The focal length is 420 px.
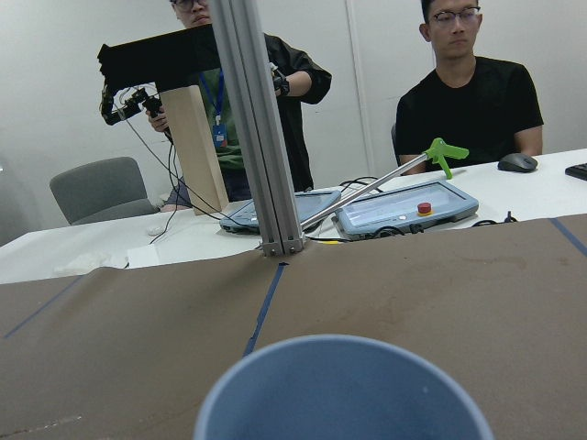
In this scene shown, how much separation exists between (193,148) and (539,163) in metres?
1.010

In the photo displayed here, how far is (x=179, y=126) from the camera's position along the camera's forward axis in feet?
4.258

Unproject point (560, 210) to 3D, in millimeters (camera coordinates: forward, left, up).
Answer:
(870, -547, 17)

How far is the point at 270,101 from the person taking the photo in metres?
0.598

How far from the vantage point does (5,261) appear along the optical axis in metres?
1.337

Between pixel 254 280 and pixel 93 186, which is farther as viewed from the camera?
pixel 93 186

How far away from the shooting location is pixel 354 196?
3.553 feet

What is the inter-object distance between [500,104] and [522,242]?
99.5 cm

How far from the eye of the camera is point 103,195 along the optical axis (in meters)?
2.255

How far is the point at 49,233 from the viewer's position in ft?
5.201

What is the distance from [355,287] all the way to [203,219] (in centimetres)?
87.2

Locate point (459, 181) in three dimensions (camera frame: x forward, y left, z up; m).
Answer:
(1.168, -0.452, 0.101)

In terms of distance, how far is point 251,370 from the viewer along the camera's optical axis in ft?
0.666

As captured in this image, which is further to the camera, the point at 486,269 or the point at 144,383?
the point at 486,269

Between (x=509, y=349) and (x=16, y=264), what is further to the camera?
(x=16, y=264)

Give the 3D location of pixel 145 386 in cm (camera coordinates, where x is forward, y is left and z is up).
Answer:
(44.3, 15.6, -17.6)

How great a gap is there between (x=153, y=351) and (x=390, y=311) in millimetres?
281

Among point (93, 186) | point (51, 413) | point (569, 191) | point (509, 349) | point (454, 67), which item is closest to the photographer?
point (509, 349)

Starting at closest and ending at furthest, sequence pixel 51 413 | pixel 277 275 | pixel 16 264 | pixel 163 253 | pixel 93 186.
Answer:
pixel 51 413, pixel 277 275, pixel 163 253, pixel 16 264, pixel 93 186

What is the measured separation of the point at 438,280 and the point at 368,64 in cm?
213.8

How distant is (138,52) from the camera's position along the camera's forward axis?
1242 mm

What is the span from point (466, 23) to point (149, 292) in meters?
1.292

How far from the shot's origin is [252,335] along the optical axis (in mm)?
493
